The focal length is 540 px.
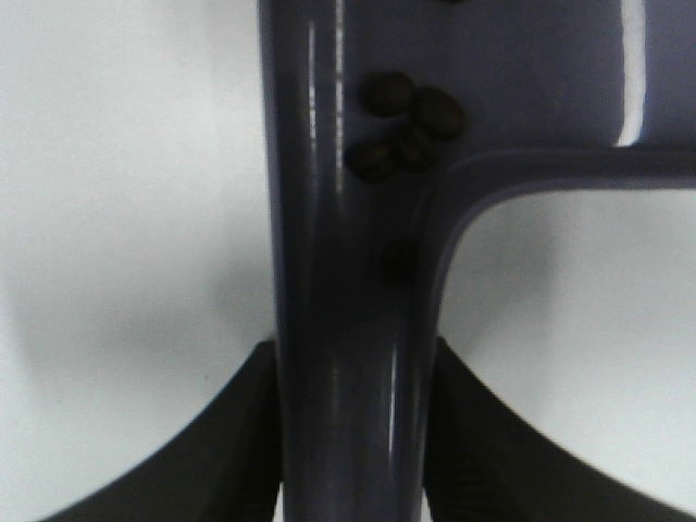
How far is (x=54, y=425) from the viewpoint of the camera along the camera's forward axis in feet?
0.407

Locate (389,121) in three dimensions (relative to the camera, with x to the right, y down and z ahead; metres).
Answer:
(0.008, -0.022, 0.101)

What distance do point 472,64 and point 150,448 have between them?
11.1 centimetres

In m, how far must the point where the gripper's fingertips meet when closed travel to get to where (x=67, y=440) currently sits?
0.066

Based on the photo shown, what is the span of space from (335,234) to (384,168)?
0.016m

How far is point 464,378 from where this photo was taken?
98 mm

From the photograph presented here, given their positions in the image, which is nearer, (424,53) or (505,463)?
(505,463)

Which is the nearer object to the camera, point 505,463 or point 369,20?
point 505,463

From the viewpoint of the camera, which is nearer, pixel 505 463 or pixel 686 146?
pixel 505 463

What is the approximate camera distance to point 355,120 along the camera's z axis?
0.101m

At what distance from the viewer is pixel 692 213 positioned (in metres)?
0.112

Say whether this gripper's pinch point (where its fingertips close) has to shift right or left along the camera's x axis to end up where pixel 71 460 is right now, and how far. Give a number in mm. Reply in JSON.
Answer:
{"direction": "left", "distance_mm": 65}

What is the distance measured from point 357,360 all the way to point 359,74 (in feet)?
0.190

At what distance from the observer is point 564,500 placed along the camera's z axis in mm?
63

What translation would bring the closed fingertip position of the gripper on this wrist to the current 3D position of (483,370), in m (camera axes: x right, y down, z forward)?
(0.032, -0.001, 0.003)

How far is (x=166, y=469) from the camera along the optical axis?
0.071 meters

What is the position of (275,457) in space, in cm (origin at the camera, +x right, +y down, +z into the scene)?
(-1.4, 4.3, 10.7)

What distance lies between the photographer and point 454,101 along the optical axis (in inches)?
3.90

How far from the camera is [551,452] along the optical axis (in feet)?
0.250

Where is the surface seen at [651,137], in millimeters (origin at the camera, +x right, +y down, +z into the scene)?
(60, -20, 107)

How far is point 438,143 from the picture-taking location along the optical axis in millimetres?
104

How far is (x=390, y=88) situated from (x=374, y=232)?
0.028 meters

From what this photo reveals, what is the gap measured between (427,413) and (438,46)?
7.0 centimetres

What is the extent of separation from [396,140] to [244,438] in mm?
58
